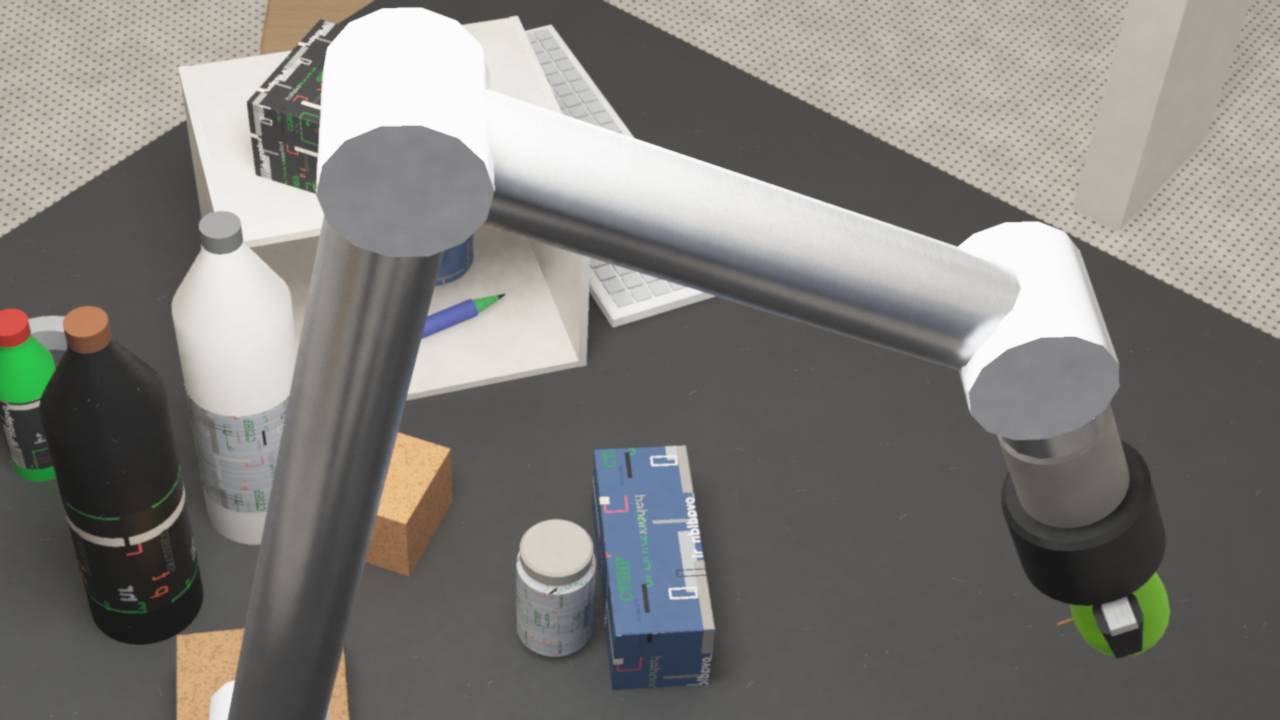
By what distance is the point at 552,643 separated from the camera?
1.510 metres

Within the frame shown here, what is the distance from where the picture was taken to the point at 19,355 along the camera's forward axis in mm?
1541

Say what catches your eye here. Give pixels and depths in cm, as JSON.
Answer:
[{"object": "box", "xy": [651, 568], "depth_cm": 150.3}, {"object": "bottle", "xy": [23, 396], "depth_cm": 155.8}]

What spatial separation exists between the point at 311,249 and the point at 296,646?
2.583 ft

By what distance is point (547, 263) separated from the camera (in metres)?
1.794

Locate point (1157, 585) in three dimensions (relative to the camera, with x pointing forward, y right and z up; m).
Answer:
(1.165, 0.310, -0.135)

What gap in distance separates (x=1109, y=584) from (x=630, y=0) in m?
2.581

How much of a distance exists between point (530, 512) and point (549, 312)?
23.3 centimetres

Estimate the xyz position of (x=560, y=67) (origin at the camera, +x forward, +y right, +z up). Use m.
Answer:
(2.030, -0.083, 0.305)

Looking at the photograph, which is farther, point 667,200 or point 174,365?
point 174,365

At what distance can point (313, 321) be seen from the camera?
941mm

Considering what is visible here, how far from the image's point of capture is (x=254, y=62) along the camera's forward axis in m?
1.688

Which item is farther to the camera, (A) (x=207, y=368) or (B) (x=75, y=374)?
(A) (x=207, y=368)

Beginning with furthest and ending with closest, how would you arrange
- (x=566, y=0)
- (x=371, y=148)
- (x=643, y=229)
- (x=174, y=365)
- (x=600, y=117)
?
(x=566, y=0), (x=600, y=117), (x=174, y=365), (x=643, y=229), (x=371, y=148)

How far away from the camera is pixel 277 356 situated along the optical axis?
1.462 m

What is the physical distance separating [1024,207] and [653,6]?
79.9cm

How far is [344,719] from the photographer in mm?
1418

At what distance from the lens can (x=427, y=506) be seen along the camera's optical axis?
1571 millimetres
